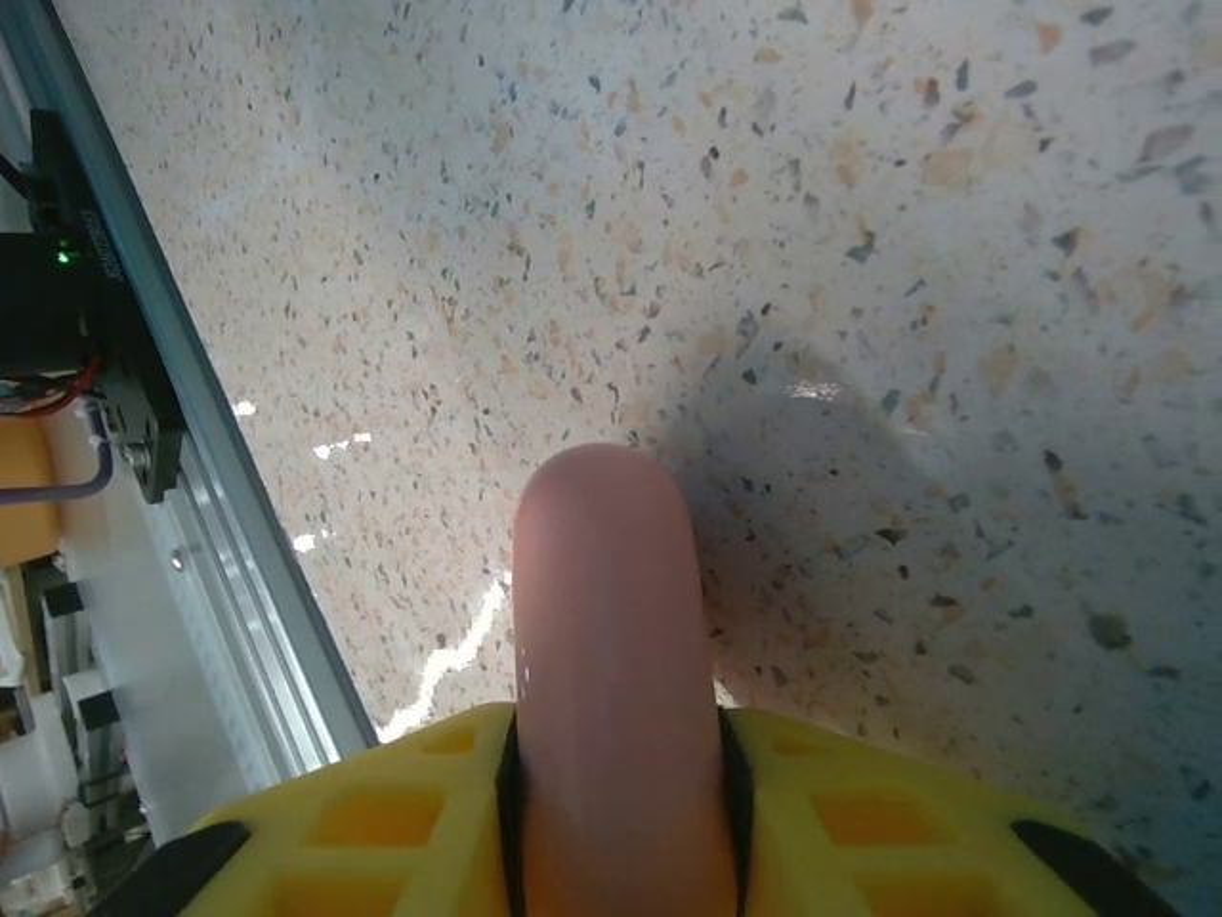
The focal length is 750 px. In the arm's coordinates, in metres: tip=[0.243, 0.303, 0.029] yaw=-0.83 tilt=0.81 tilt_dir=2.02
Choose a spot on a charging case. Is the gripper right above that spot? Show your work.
Charging case: at (608, 612)
Spot straight below the gripper: (733, 677)
Error right in the picture ≈ 0.008 m, after correcting for the viewing angle (in raw pixels, the point is left of the landing spot)
Error up in the picture ≈ 0.024 m
Picture right, in the arm's axes = (cos(yaw), sin(yaw)) = (cos(-0.83), sin(-0.83)) = (0.675, -0.738)
Picture up, in the arm's axes = (-sin(yaw), cos(yaw)) = (0.738, 0.675)
Move = error right × picture right + error up × picture up = 0.008 × (0.675, -0.738) + 0.024 × (0.738, 0.675) = (0.023, 0.010) m
Goal = tip + move = (0.243, 0.303) + (0.023, 0.010) = (0.266, 0.313) m
Length of the move = √(0.023² + 0.010²) = 0.025 m
Lined up (within 0.02 m)? 0.025 ≥ 0.02, so no
